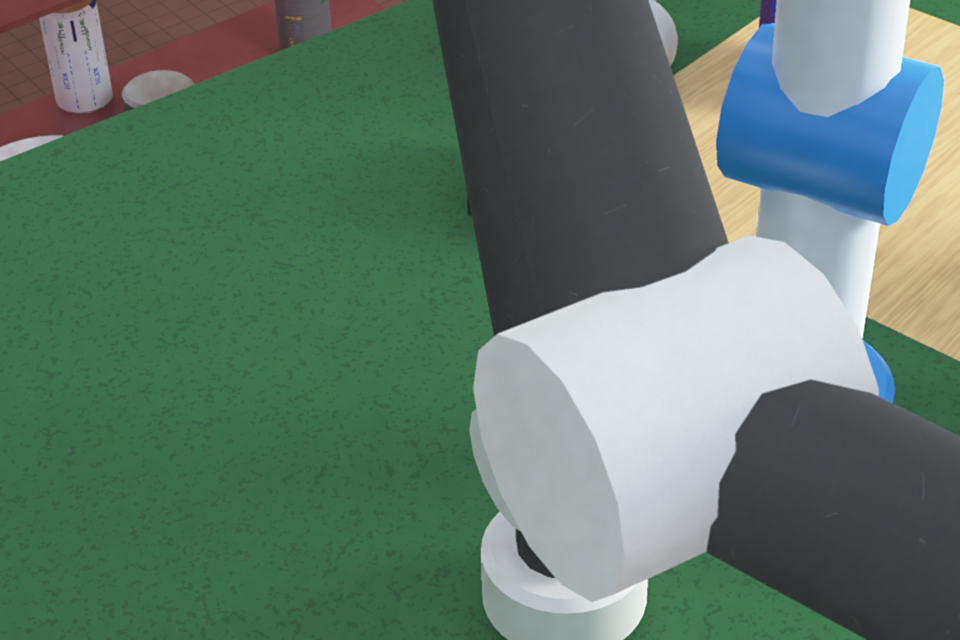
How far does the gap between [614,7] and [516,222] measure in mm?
260

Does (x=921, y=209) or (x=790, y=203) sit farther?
(x=921, y=209)

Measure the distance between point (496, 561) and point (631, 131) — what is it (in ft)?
1.29

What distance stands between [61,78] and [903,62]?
5.061 feet

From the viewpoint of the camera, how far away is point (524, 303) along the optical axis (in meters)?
0.65

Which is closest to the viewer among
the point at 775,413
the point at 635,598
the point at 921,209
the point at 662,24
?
the point at 775,413

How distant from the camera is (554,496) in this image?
0.33 m

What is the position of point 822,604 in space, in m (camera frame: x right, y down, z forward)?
(0.061, 0.050, 0.318)

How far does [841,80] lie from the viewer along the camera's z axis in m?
0.68

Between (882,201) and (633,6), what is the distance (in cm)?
33.5

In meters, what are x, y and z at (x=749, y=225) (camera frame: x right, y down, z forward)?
(0.144, -0.050, 0.957)

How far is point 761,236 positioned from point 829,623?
0.537 ft

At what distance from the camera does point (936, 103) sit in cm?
72.3

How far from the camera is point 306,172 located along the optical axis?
1.00 meters

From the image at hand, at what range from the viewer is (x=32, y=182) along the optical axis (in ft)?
3.29

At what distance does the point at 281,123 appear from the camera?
1042 millimetres

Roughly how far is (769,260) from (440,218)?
63.9 cm

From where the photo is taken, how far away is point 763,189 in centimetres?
74.2

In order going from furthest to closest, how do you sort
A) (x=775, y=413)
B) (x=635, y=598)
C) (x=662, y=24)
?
(x=662, y=24) → (x=635, y=598) → (x=775, y=413)

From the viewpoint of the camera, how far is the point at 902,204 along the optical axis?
0.73 metres

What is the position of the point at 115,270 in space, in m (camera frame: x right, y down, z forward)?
(-0.191, -0.026, 0.938)

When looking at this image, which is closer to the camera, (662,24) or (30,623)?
(30,623)
